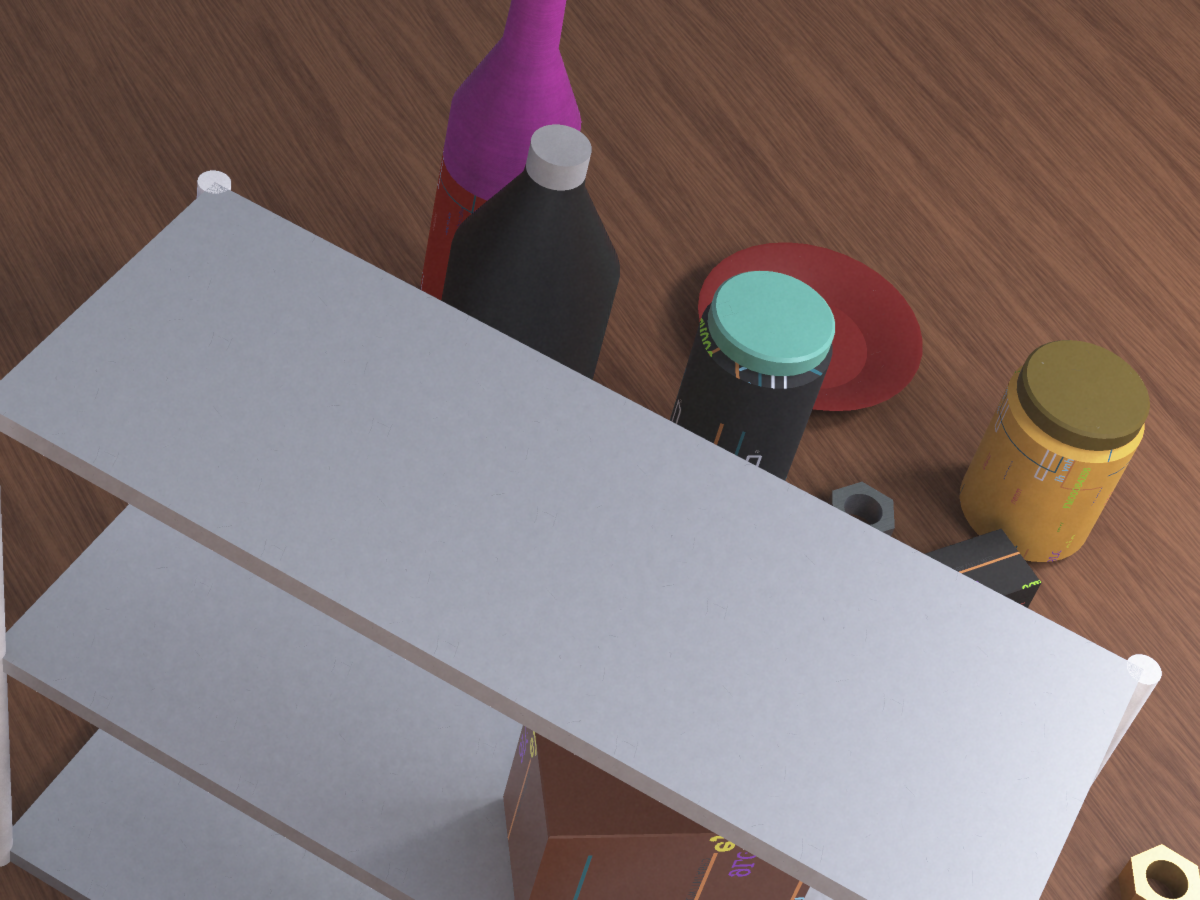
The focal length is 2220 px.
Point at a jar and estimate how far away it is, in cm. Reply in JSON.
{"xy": [757, 368], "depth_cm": 124.6}
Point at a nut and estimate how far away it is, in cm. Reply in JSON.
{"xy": [1162, 871], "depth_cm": 123.6}
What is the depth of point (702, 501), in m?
0.901
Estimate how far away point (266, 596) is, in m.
1.039
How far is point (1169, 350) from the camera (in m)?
1.529
